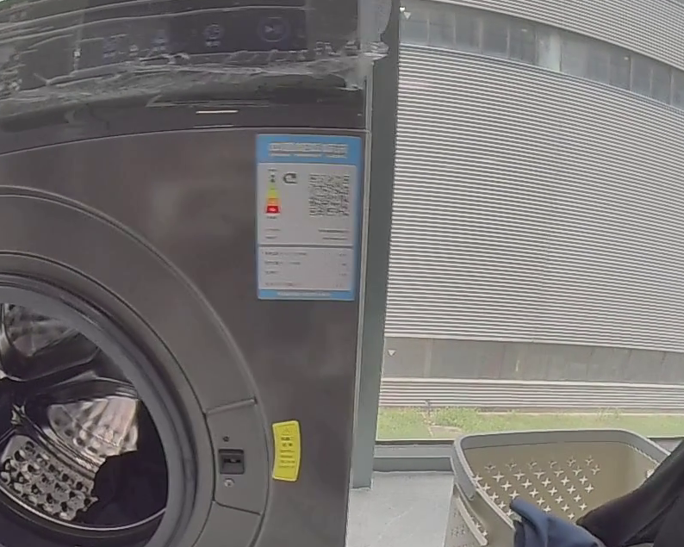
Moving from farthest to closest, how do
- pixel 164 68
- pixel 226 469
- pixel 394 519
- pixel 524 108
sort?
pixel 524 108
pixel 394 519
pixel 226 469
pixel 164 68

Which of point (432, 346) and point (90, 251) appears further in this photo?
point (432, 346)

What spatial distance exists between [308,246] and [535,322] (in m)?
1.052

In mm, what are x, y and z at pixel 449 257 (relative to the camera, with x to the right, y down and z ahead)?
(268, -45, 1141)

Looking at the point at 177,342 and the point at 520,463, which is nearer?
the point at 177,342

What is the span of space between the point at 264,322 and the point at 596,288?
117.0cm

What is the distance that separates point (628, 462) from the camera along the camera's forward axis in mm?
657

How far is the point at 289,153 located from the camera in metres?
0.298

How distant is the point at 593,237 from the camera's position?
3.841ft

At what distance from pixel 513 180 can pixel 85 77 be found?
104.4 cm

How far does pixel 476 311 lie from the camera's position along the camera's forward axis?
1.169m

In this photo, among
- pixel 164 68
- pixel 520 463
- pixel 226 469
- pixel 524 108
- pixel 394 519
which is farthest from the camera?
pixel 524 108

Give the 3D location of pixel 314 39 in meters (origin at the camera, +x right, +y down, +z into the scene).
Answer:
(-0.015, -0.150, 0.283)

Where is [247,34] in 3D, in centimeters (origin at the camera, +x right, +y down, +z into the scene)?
(-5.6, -15.5, 28.0)

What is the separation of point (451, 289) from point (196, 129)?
0.949 m

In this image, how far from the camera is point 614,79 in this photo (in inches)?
43.84

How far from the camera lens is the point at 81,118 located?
281 millimetres

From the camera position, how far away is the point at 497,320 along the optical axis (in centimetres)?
117.7

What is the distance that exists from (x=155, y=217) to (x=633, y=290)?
133.6 centimetres

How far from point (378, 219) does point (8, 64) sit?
0.747 m

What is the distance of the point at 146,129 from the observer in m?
0.287

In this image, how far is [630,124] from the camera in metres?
1.135

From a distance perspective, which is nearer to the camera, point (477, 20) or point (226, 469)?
point (226, 469)
